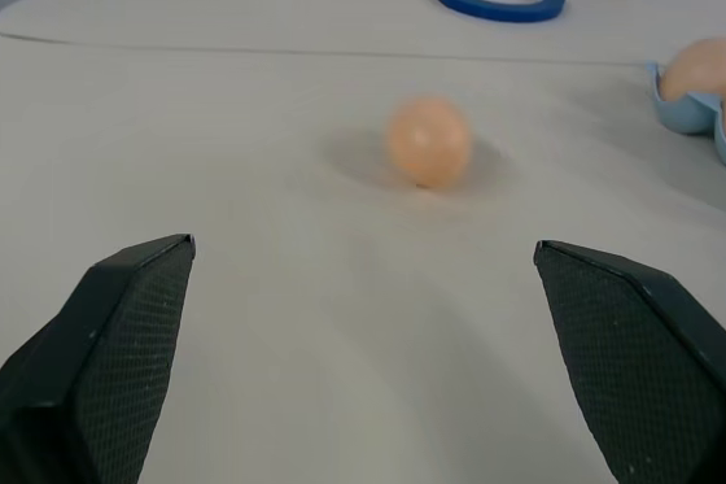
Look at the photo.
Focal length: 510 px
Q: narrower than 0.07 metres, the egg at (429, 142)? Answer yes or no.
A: Yes
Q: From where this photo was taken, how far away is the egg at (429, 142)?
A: 216 millimetres
